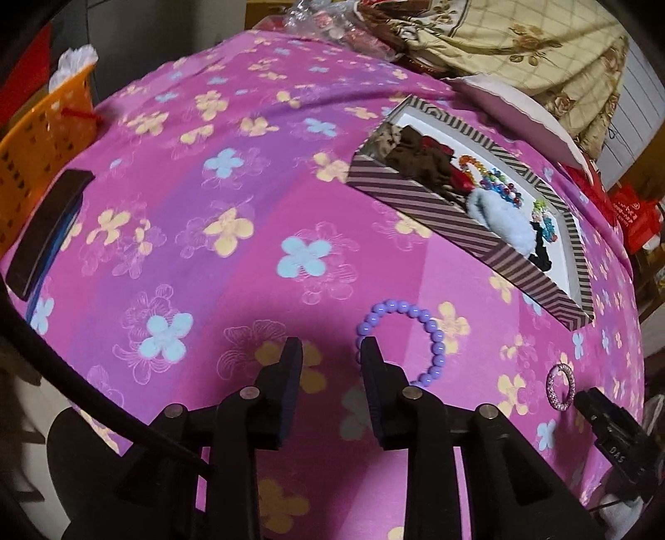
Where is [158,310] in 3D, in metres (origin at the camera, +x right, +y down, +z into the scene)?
(-0.118, 0.022, 0.143)

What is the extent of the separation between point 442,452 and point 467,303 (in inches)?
6.61

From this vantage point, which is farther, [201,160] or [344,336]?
[201,160]

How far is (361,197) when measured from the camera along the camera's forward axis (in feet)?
0.72

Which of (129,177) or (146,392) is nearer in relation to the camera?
(146,392)

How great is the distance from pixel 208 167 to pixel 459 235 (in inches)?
9.44

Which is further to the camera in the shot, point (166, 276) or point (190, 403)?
point (166, 276)

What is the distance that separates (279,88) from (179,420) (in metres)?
0.37

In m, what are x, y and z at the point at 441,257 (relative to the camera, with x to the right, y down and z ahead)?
(0.095, -0.019, 0.209)

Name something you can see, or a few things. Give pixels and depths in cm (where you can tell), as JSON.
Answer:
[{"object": "bed", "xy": [233, 175], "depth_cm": 20.5}, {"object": "purple bead bracelet", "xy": [405, 339]}]

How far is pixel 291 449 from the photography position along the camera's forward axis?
0.408 feet

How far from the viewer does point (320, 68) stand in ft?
1.25

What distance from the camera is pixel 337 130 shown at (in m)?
0.27

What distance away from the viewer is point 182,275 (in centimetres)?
15.7

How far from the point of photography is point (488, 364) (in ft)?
0.57

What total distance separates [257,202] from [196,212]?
51 mm

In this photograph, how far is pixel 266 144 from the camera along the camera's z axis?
23.2 centimetres

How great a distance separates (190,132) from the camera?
0.21 metres
